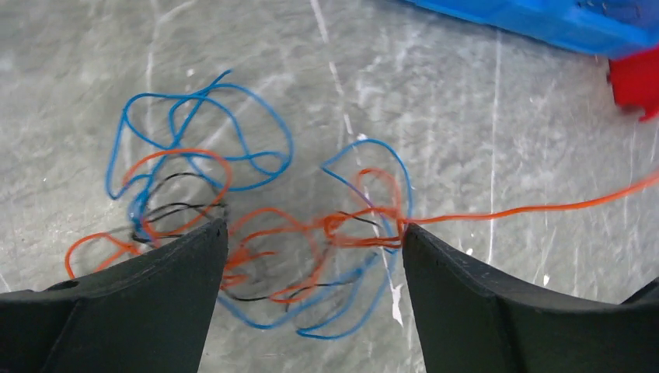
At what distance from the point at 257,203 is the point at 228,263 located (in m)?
0.043

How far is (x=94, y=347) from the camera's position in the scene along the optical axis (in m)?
0.065

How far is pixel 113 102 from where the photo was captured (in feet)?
0.644

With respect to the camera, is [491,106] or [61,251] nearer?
[61,251]

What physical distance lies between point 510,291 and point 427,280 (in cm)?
3.8

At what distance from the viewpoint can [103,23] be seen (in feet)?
0.644

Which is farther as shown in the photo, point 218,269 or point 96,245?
point 96,245

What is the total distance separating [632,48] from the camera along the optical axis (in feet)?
1.087

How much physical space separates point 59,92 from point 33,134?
1.06 inches

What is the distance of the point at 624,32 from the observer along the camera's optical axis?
30.9 centimetres

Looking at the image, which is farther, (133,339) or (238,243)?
(238,243)

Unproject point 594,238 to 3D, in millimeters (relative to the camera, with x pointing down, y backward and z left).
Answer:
(55, -368, -294)

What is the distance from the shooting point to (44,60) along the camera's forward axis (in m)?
0.184

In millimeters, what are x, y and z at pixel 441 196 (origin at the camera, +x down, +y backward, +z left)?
(6, -287, -96)

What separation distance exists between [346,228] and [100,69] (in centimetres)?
18.6

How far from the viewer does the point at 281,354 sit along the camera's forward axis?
22.8cm

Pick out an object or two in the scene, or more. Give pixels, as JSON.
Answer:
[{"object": "cables", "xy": [257, 234]}]

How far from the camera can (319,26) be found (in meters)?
0.250
